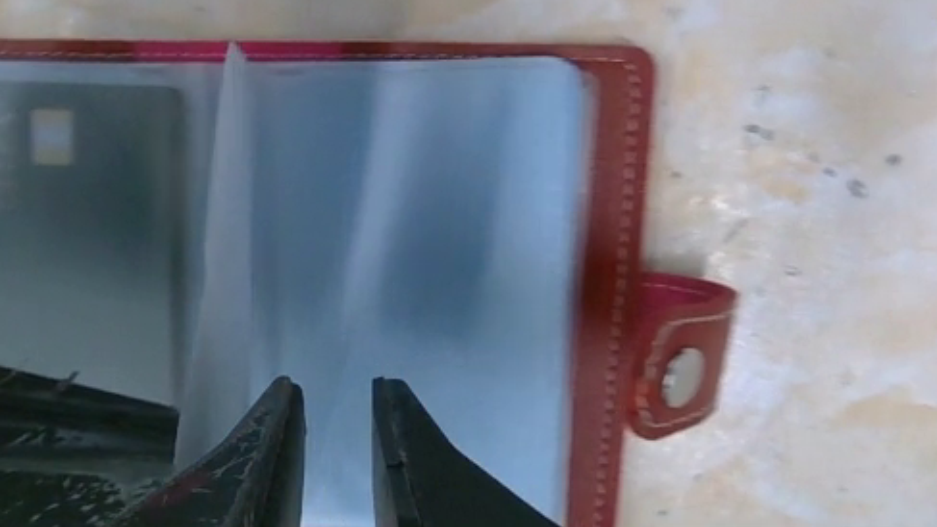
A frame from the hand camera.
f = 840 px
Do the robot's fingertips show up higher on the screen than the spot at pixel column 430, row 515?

Yep.

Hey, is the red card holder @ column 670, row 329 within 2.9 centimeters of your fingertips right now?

Nope.

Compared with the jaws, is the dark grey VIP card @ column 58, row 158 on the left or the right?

Left.

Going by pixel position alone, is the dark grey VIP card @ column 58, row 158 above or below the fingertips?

Above.

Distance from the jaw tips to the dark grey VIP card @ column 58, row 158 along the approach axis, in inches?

1.8 inches.

